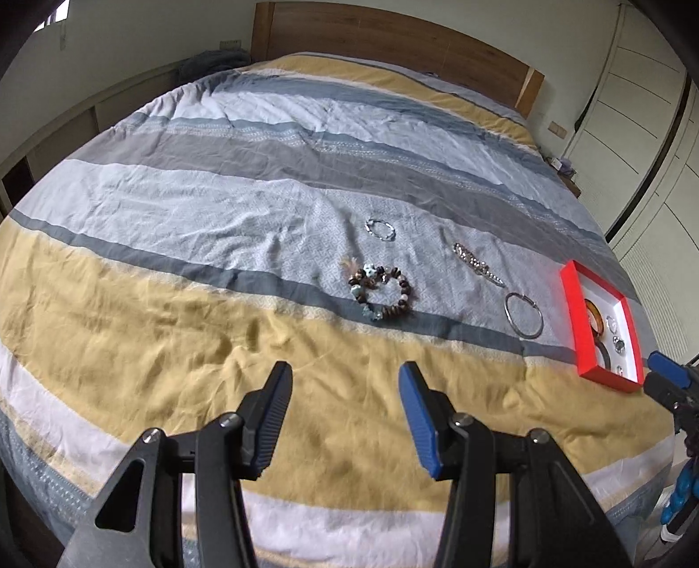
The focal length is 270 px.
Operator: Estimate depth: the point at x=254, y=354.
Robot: 21.5 centimeters
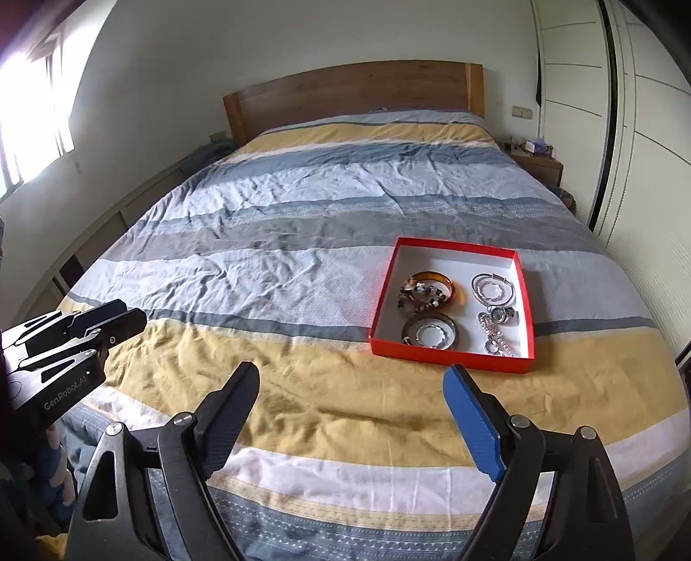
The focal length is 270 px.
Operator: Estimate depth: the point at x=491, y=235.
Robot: 46.5 centimeters
